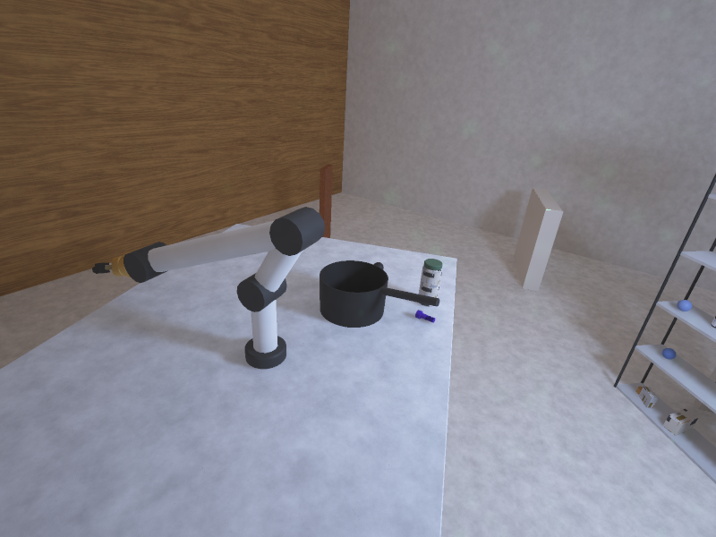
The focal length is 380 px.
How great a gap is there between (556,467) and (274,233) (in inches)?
66.54

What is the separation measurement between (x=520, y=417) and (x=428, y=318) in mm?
1177

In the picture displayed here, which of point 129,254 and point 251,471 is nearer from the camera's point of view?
point 251,471

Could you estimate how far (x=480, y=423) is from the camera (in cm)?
187.7

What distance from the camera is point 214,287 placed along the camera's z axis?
1229 millimetres

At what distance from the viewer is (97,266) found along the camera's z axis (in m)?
1.01

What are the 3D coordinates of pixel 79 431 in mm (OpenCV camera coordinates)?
(-528, 310, 729)

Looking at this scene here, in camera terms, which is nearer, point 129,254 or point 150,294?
point 129,254

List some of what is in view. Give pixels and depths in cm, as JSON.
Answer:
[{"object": "jar", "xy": [430, 278], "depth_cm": 115.6}, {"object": "pot", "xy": [358, 303], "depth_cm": 104.6}]

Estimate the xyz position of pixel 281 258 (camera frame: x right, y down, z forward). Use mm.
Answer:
(-153, -21, 767)

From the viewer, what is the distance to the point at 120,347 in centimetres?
94.7

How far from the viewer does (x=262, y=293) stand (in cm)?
81.2

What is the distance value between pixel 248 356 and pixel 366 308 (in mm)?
336

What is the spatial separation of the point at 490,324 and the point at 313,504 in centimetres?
224.9

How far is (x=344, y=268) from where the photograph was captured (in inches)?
47.54

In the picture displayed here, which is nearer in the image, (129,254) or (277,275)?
(277,275)

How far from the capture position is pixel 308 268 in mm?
1386

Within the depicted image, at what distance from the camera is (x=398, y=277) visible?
136.8cm
